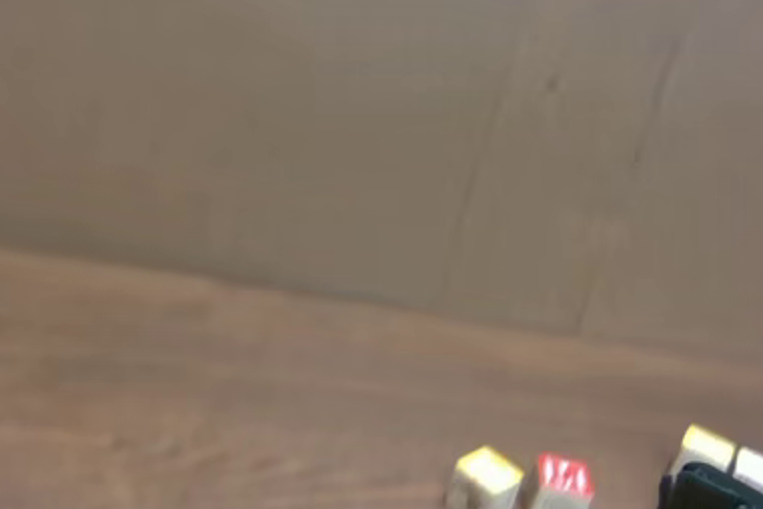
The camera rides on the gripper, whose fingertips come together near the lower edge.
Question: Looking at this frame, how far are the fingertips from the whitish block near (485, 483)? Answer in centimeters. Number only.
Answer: 31.0

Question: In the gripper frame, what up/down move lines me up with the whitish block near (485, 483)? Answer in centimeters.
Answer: 20.5 down

